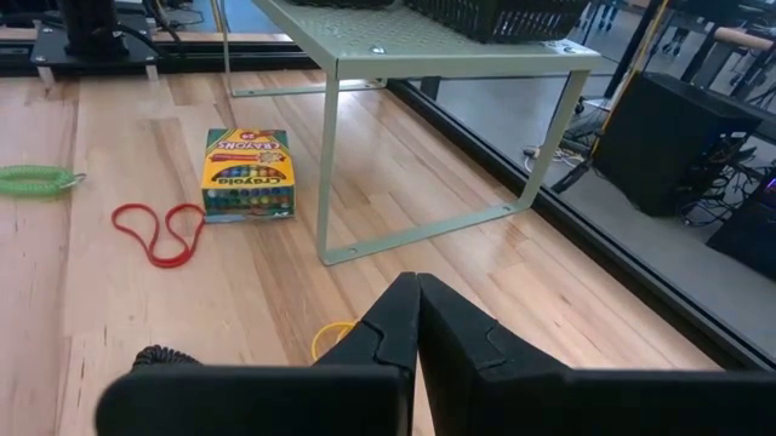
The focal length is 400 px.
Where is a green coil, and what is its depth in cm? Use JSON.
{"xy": [28, 181], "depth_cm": 31.5}
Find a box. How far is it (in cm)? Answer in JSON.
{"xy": [249, 189], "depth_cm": 31.6}
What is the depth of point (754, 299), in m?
1.641
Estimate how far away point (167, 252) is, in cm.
28.4
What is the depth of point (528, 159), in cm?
232.1
